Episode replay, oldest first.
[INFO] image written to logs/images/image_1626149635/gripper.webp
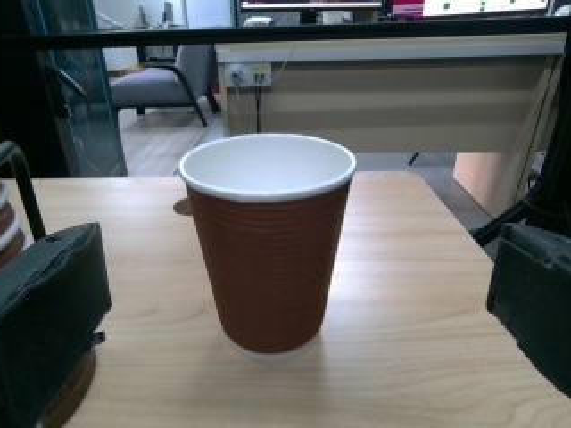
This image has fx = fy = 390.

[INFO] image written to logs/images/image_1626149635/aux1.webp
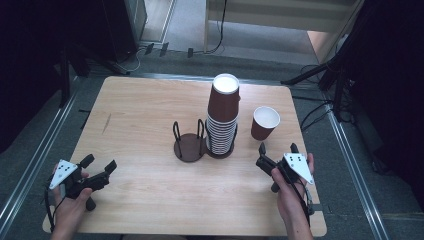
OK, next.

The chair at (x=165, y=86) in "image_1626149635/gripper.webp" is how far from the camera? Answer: About 9.8 ft.
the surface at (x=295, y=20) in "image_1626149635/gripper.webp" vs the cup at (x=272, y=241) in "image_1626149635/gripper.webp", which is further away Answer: That's the surface at (x=295, y=20) in "image_1626149635/gripper.webp".
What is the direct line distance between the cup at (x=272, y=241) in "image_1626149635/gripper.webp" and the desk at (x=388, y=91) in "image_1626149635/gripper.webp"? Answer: Roughly 4.7 ft.
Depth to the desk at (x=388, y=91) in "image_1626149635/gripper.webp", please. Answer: 4.8 ft.
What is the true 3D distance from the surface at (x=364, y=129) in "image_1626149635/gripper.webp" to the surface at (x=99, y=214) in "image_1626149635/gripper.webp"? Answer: About 4.3 ft apart.
